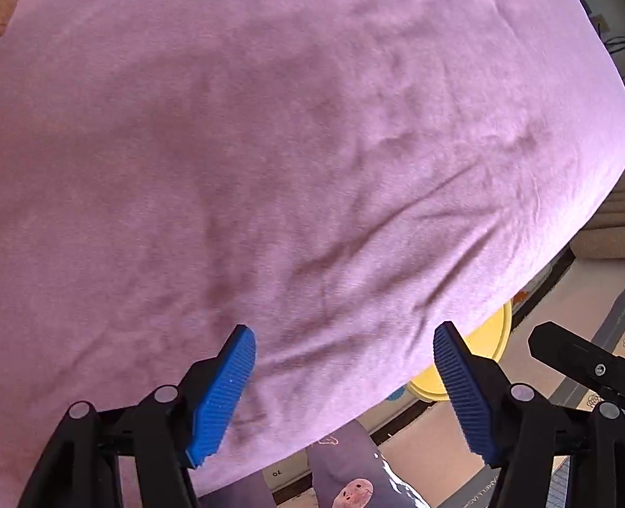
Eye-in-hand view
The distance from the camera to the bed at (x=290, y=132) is 21.1 cm.
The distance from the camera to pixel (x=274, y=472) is 72.5 cm.
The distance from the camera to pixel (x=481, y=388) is 7.5 cm.
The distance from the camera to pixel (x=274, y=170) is 20.9 cm.
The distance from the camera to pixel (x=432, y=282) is 23.2 cm.
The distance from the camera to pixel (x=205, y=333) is 19.9 cm.
